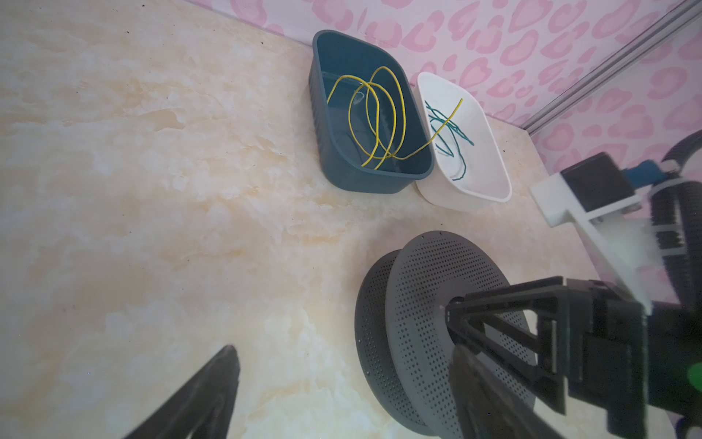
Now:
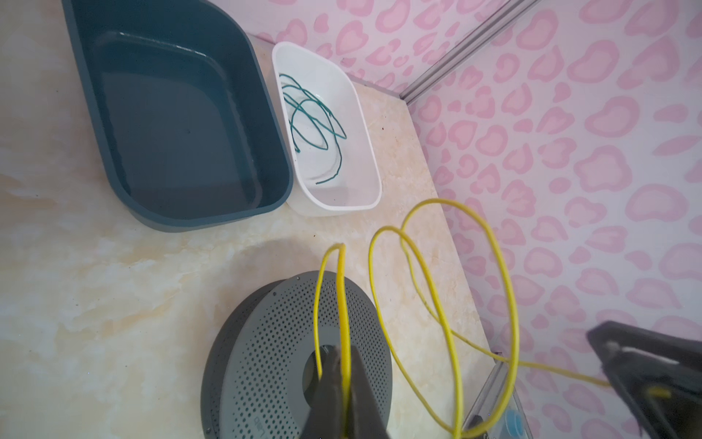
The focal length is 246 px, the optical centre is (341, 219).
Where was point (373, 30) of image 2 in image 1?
[497, 64]
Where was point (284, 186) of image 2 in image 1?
[427, 163]
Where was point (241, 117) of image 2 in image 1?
[388, 125]
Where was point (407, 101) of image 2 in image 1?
[529, 131]
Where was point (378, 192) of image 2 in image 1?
[508, 191]
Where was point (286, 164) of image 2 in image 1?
[428, 147]
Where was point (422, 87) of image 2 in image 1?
[547, 116]
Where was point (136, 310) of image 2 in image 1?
[321, 234]
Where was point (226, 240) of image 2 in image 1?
[375, 207]
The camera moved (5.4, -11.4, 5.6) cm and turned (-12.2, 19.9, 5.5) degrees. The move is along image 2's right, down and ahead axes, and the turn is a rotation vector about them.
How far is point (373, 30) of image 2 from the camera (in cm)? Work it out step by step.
Same point in image 1: (497, 64)
Lens distortion: small, but non-square pixels can throw off triangulation
Estimated depth ≈ 50.2 cm
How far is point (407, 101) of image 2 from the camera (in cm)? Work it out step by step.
Same point in image 1: (529, 131)
Lens distortion: small, but non-square pixels can throw off triangulation
Estimated depth ≈ 74.7 cm
